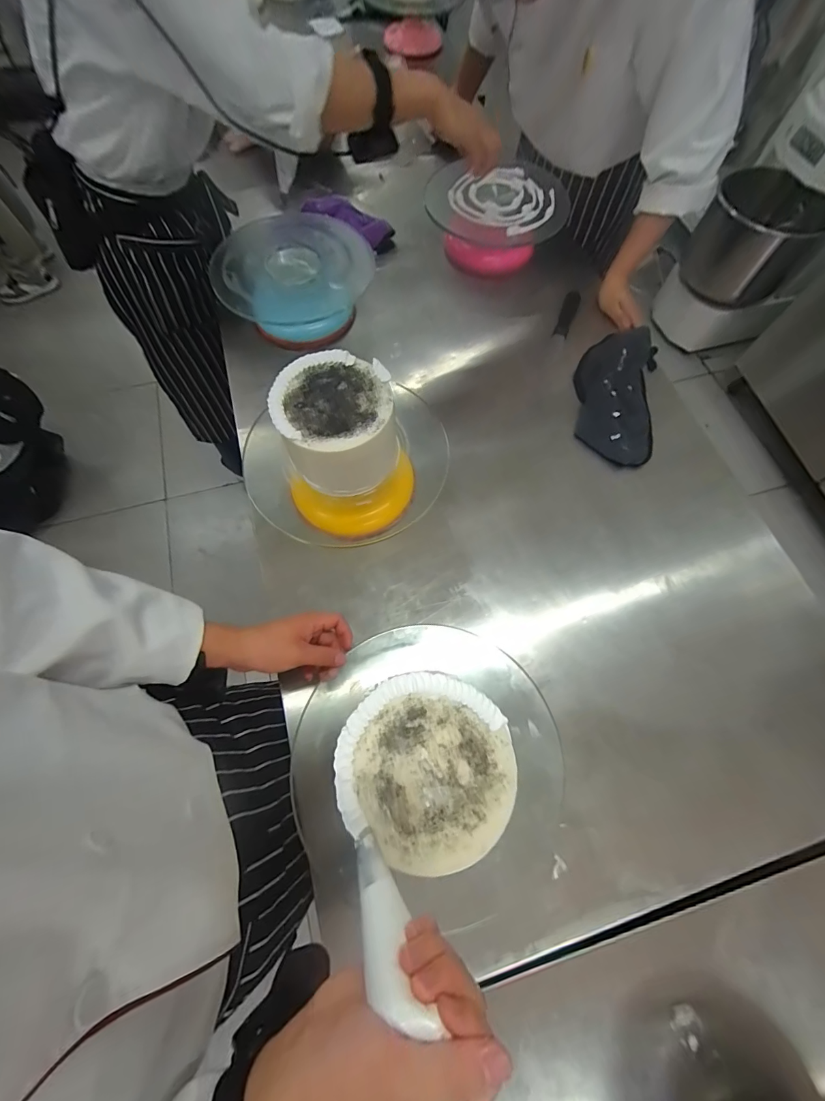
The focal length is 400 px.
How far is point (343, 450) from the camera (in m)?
0.480
